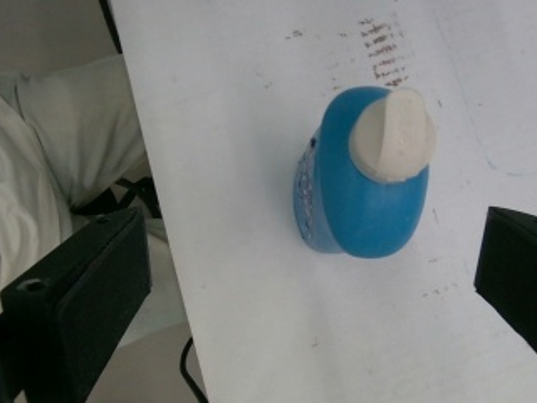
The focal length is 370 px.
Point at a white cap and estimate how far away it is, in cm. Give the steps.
Position in the image: (393, 136)
Opposite edges: (352, 159), (430, 120)
Span in pixels = sqrt((430 - 352)^2 + (159 - 120)^2) = 87 px
True span ≈ 3.2 cm
Distance from the camera = focal length * true span / span in pixels = 370 * 3.2 / 87 = 13.6 cm
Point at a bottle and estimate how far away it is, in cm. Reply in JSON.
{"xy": [361, 180], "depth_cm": 15.7}
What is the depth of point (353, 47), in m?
0.348
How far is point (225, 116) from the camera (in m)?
0.338
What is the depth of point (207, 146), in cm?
33.4
